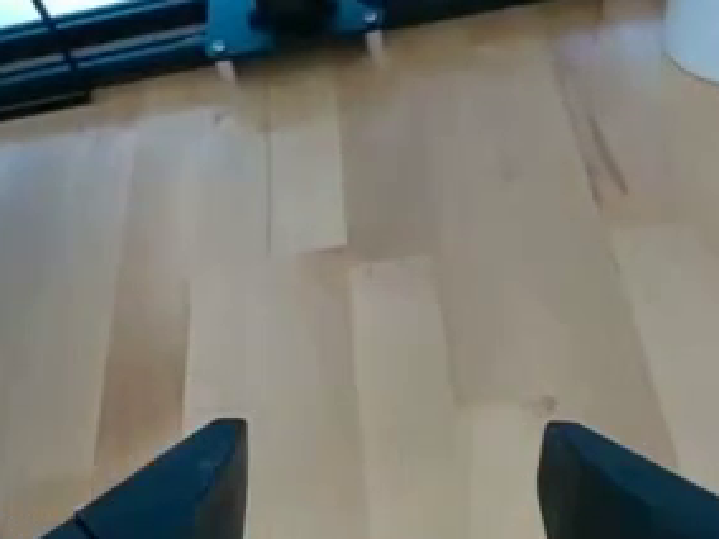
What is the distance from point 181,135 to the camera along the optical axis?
550 millimetres

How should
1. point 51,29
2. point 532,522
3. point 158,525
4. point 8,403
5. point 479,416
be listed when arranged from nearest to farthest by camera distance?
point 158,525 < point 532,522 < point 479,416 < point 8,403 < point 51,29

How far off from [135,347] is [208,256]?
0.07 m

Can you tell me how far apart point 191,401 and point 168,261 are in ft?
0.32

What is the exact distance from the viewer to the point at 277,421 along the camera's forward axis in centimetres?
40.7

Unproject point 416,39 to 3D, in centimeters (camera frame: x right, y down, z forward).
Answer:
(3.8, -15.6, 57.2)

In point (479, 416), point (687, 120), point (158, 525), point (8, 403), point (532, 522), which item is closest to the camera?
point (158, 525)

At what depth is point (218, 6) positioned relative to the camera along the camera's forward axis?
22.85 inches

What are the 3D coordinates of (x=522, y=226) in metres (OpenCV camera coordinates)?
(0.089, -0.023, 0.459)

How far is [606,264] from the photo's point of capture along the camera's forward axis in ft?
1.43

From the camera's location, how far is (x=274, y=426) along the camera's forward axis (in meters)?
0.41

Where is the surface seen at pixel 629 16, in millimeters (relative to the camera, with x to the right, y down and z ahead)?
(175, -164, 551)

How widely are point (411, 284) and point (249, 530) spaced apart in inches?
6.15

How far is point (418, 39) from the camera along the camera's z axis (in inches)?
22.50

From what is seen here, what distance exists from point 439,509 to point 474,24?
34.5 centimetres

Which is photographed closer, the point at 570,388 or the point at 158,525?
the point at 158,525

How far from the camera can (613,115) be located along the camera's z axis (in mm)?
500

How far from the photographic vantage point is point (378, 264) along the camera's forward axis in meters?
0.46

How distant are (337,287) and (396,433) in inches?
3.80

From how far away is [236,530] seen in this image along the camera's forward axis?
95 millimetres

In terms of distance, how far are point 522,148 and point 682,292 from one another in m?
0.13

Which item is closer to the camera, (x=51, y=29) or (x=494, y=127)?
(x=494, y=127)
